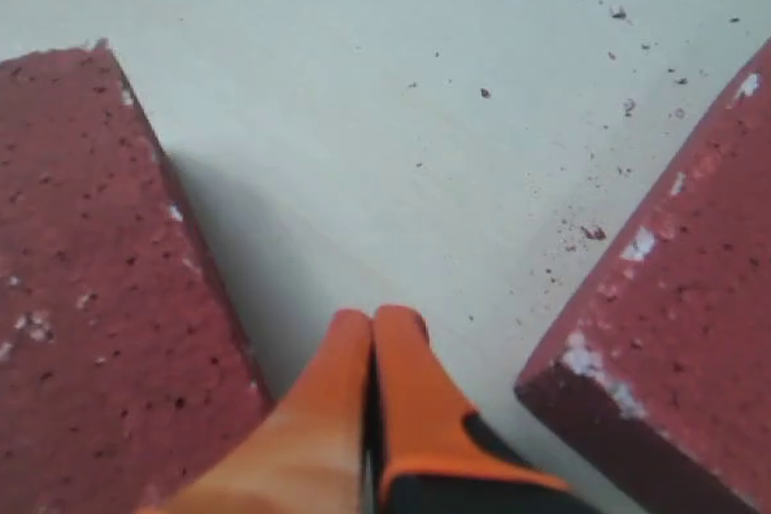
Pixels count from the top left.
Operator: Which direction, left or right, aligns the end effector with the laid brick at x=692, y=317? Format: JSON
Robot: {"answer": "right"}
